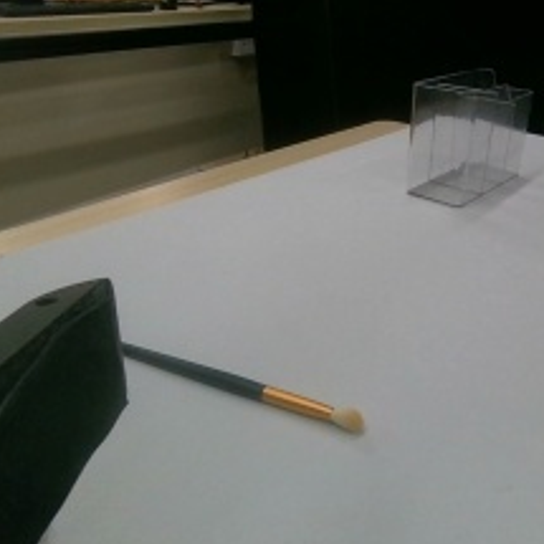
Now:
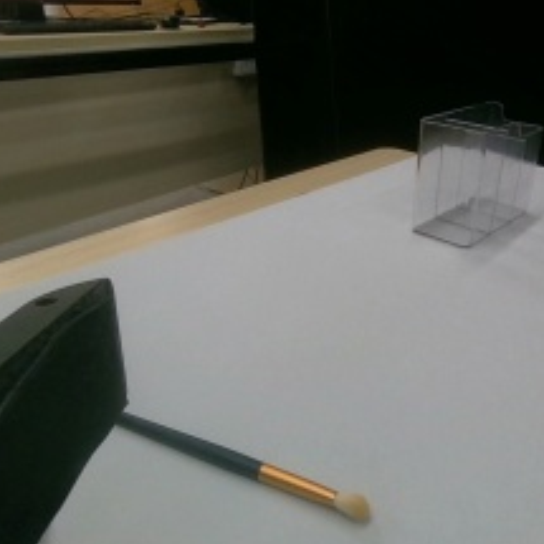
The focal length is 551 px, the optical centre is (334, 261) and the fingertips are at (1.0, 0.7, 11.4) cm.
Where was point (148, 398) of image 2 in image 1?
[154, 337]
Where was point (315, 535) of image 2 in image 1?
[313, 443]
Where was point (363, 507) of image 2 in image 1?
[357, 420]
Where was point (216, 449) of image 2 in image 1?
[221, 375]
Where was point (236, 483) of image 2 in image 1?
[240, 404]
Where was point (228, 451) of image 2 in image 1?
[233, 376]
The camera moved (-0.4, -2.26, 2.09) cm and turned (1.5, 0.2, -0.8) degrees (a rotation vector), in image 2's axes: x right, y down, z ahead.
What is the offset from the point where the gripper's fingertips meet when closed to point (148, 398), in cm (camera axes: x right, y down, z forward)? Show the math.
Same point in image 1: (154, 337)
Lens distortion: small
Corrected for the turn = (154, 337) rotated by (-1.5, -0.2, 0.8) degrees = (150, 349)
Parallax in y = 349 − 398 = -49 px
Pixels from centre = 349 − 261 = 88 px
Depth = (focal length × move down − pixels from centre × move ahead) / parallax = (551 × (-2.26) − 88 × 2.09) / (-49) = (-1245.26 − 183.92) / (-49) = -1429.18 / (-49) = 29.2 cm
Right of the camera = (x − centre x) × depth / focal length = (148 − 334) × 29.2 / 551 = -9.9 cm
Down from the camera = (y − centre y) × depth / focal length = (398 − 261) × 29.2 / 551 = 7.3 cm
Offset = (right, down, depth) − fingertips = (-9.9, 7.3, 29.2) − (1.0, 0.7, 11.4) = (-10.9, 6.6, 17.8) cm
Would closing now pinch that exact spot? no
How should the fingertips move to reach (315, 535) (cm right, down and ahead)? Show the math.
Same point in image 1: (313, 443)
Lens distortion: small
Corrected for the turn = (313, 443) rotated by (-1.5, -0.2, 0.8) degrees = (308, 459)
Parallax in y = 459 − 535 = -76 px
Pixels from centre = 459 − 261 = 198 px
Depth = (focal length × move down − pixels from centre × move ahead) / parallax = (551 × (-2.26) − 198 × 2.09) / (-76) = (-1245.26 − 413.82) / (-76) = -1659.08 / (-76) = 21.8 cm
Right of the camera = (x − centre x) × depth / focal length = (315 − 334) × 21.8 / 551 = -0.8 cm
Down from the camera = (y − centre y) × depth / focal length = (535 − 261) × 21.8 / 551 = 10.8 cm
Offset = (right, down, depth) − fingertips = (-0.8, 10.8, 21.8) − (1.0, 0.7, 11.4) = (-1.8, 10.1, 10.4) cm
Would closing now pinch that exact spot? no
